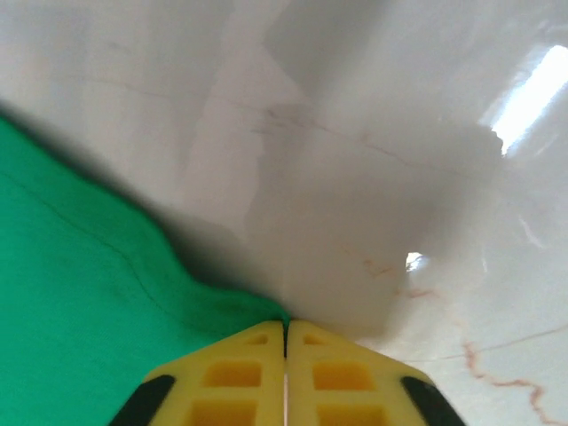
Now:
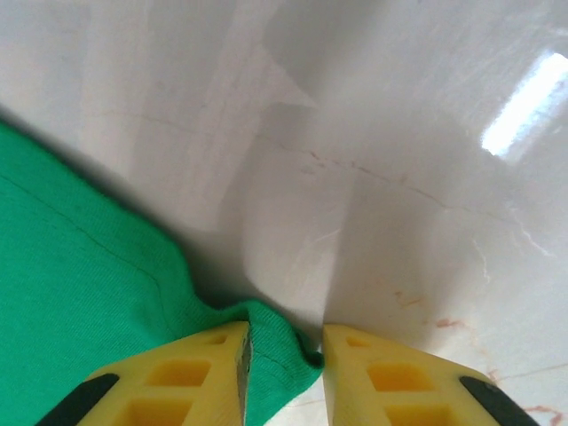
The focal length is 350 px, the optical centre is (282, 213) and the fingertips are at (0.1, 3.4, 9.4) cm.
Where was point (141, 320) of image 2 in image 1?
[113, 299]
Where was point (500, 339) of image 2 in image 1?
[473, 309]
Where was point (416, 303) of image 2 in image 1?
[387, 271]
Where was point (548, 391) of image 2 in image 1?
[529, 363]
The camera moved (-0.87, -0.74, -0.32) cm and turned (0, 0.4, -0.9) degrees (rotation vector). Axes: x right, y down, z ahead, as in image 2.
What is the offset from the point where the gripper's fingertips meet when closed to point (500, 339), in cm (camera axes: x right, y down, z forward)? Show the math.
Match in image 1: (473, 309)
Lens distortion: small
Without the rotation = (473, 309) rotated by (0, -0.4, 0.9) degrees = (468, 312)
Shift in x = 468 - 500 = -32 px
Pixels from centre = 468 - 282 = 186 px
Depth = (focal length * move right - pixels from centre * move ahead) / shift = (350 * (-0.87) - 186 * (-0.32)) / (-32) = (-304.5 - (-59.52)) / (-32) = -244.98 / (-32) = 7.7 cm
Right of the camera = (x - centre x) * depth / focal length = (500 - 282) * 7.7 / 350 = 4.8 cm
Down from the camera = (y - centre y) * depth / focal length = (339 - 213) * 7.7 / 350 = 2.8 cm
Offset = (right, down, depth) - fingertips = (4.8, 2.8, 7.7) - (0.1, 3.4, 9.4) = (4.7, -0.6, -1.7) cm
Would closing now pinch that exact spot? maybe
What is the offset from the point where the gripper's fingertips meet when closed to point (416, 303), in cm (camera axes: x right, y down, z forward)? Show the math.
Match in image 1: (387, 271)
Lens distortion: small
Without the rotation = (387, 271) rotated by (0, -0.4, 0.9) degrees = (383, 273)
Shift in x = 383 - 416 = -33 px
Pixels from centre = 383 - 282 = 101 px
Depth = (focal length * move right - pixels from centre * move ahead) / shift = (350 * (-0.87) - 101 * (-0.32)) / (-33) = (-304.5 - (-32.32)) / (-33) = -272.18 / (-33) = 8.2 cm
Right of the camera = (x - centre x) * depth / focal length = (416 - 282) * 8.2 / 350 = 3.1 cm
Down from the camera = (y - centre y) * depth / focal length = (303 - 213) * 8.2 / 350 = 2.1 cm
Offset = (right, down, depth) - fingertips = (3.1, 2.1, 8.2) - (0.1, 3.4, 9.4) = (3.0, -1.3, -1.2) cm
Would closing now pinch that exact spot? maybe
